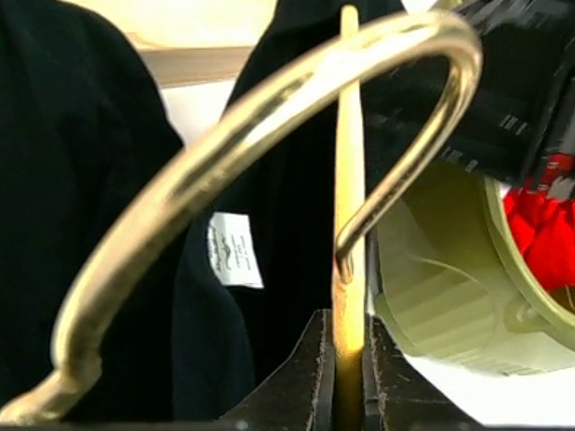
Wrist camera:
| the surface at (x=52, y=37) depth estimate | 0.350 m. |
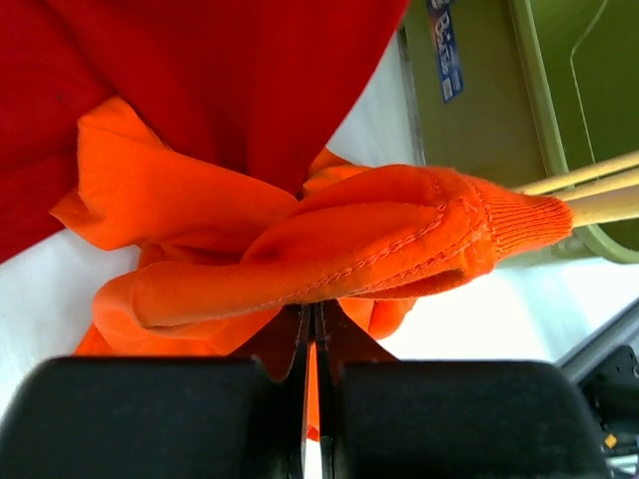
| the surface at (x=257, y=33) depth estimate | 0.184 m. |
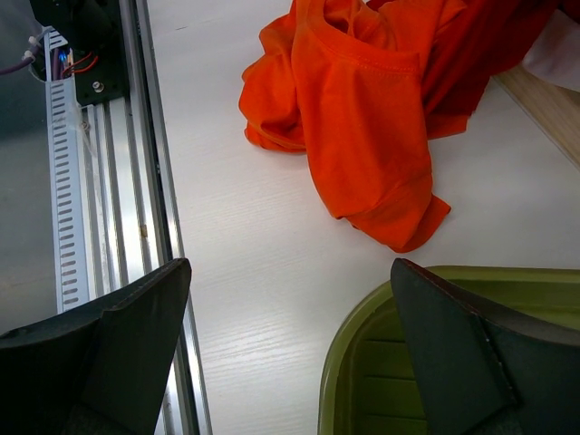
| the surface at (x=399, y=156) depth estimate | 0.326 m. |
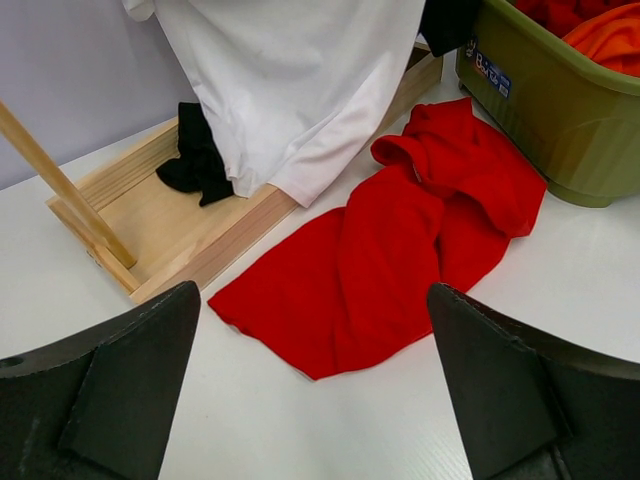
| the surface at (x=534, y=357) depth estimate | 0.079 m. |
